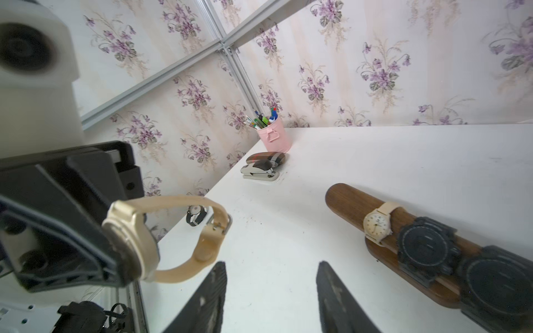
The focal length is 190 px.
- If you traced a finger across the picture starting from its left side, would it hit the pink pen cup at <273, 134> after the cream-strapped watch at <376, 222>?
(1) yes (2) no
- (2)
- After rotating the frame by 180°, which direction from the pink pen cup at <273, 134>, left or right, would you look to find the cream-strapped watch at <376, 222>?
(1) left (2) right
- (1)
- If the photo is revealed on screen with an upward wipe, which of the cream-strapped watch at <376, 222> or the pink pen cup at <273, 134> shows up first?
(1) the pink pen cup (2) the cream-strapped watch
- (2)
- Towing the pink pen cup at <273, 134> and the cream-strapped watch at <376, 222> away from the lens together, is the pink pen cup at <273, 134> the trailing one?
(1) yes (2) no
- (2)
